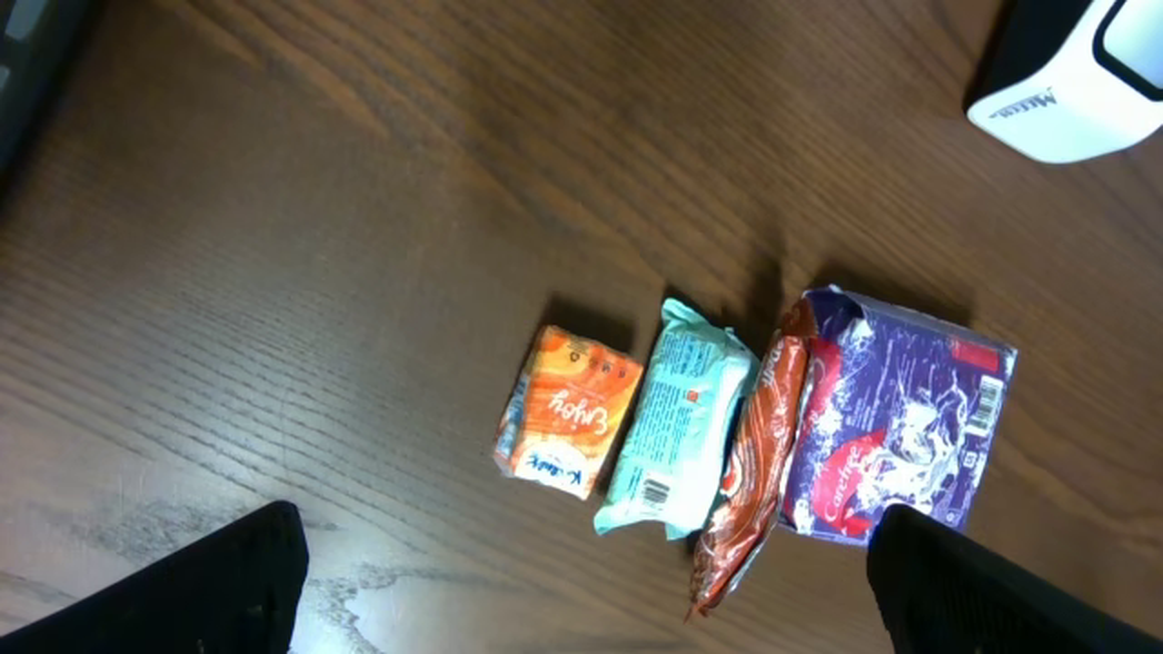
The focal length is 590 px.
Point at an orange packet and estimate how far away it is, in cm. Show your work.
Position in the image: (578, 378)
Endpoints: (536, 480), (594, 343)
Apparent size = √((594 - 536)² + (480 - 343)²) = 149 px
Actual size ≈ 7.2 cm
Distance from the camera = focal length × actual size / apparent size = 590 × 7.2 / 149 = 28.5 cm
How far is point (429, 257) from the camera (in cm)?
29.2
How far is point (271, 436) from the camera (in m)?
0.283
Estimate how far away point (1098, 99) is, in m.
0.311
